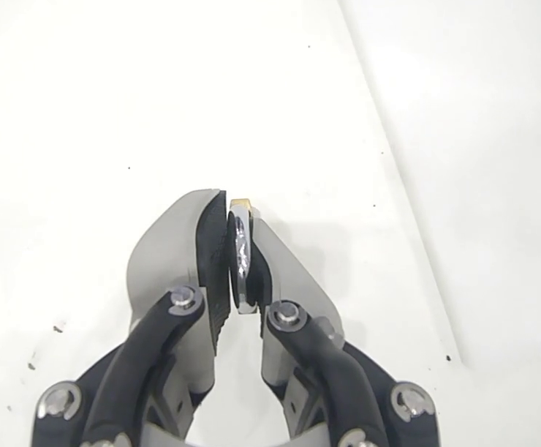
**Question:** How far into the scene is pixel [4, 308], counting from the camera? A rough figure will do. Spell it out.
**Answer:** six inches

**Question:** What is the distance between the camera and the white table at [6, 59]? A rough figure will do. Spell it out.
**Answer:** seven inches

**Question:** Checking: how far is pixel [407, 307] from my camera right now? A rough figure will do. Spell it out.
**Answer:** seven inches

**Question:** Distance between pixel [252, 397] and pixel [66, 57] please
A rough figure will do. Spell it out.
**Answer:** eight inches

